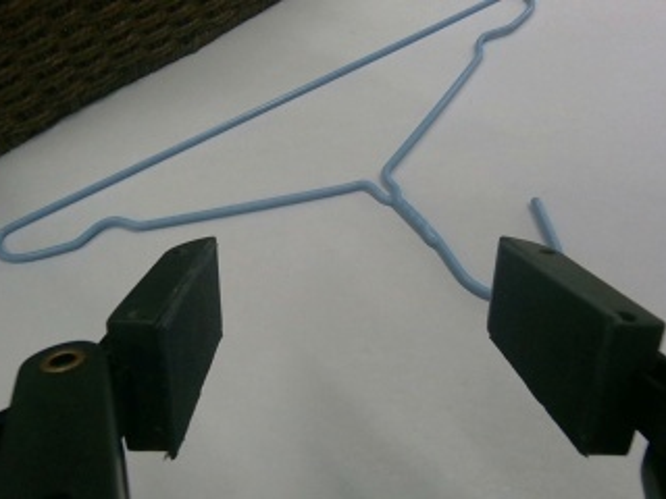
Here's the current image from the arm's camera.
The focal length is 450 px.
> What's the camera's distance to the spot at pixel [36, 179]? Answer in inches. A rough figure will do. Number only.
11
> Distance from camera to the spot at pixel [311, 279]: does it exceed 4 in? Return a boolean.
true
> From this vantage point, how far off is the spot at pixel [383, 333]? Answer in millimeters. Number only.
196
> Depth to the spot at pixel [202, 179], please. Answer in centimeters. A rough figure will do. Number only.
26
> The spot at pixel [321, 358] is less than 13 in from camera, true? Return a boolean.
true
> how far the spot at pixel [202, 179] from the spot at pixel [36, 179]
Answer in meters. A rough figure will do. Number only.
0.11
